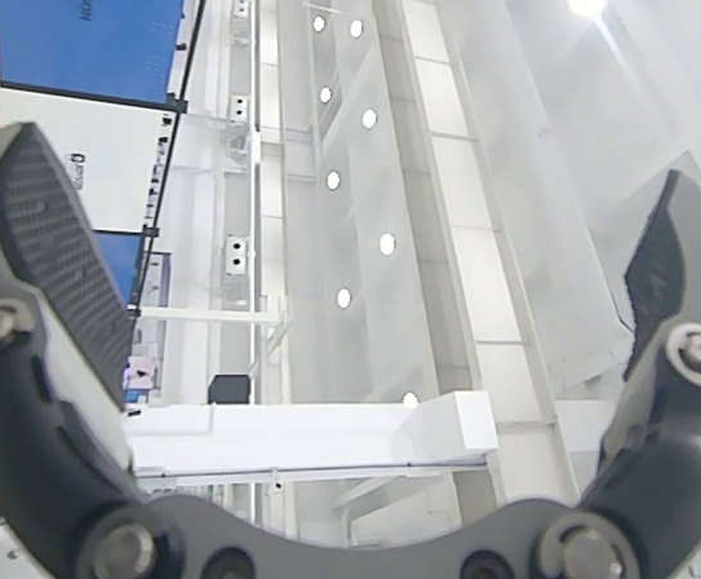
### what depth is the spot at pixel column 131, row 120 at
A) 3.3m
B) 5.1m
A) 3.3m

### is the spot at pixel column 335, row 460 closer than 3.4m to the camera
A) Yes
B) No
B) No

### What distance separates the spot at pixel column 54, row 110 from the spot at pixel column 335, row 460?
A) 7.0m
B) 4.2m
B) 4.2m

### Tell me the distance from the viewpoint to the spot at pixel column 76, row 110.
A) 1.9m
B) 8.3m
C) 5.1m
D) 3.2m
D) 3.2m

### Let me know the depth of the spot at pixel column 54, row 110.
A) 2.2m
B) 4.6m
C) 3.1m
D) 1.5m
C) 3.1m

